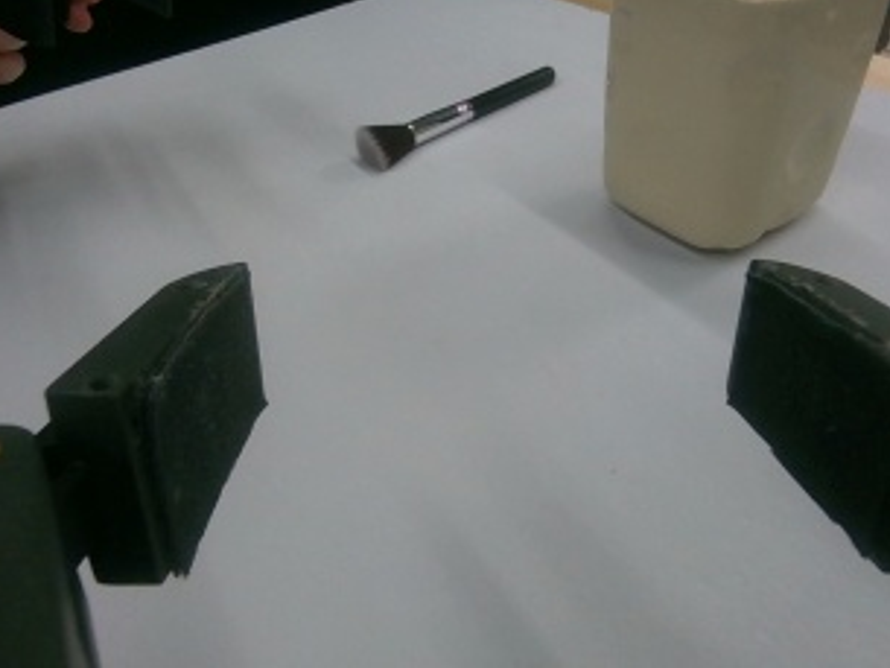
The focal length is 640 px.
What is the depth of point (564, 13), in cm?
52.5
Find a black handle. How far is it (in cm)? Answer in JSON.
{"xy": [517, 88], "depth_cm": 40.9}
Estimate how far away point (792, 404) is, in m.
0.09
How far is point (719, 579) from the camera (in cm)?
17.3
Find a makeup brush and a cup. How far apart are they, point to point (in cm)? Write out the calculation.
Makeup brush: pixel (389, 141), depth ≈ 36.2 cm
Cup: pixel (742, 42), depth ≈ 21.3 cm
Difference across the image ≈ 13.4 cm
Depth difference = 36.2 - 21.3 = 14.9 cm
Total distance = √(difference across the image² + depth difference²) = √(13.4² + 14.9²) = 20.0 cm
